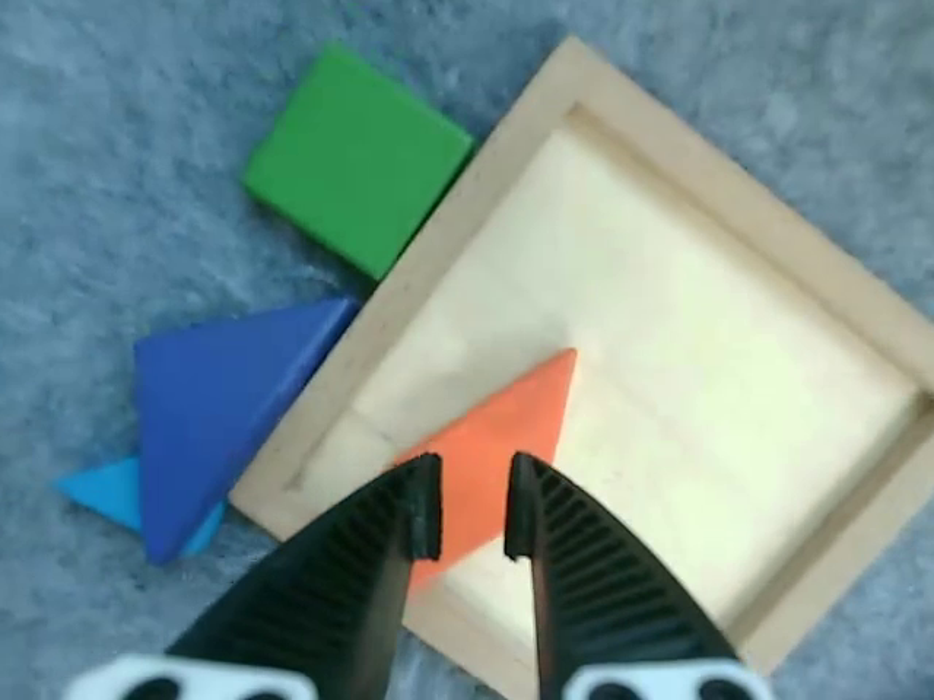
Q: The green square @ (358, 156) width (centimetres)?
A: 3.5 cm
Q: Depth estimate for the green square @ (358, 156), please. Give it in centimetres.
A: 13.3 cm
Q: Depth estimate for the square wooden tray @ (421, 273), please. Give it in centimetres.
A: 13.6 cm
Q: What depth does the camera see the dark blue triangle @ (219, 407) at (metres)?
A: 0.135 m
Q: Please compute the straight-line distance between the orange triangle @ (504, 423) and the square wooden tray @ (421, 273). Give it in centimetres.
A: 3.7 cm
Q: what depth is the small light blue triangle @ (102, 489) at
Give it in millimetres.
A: 142 mm
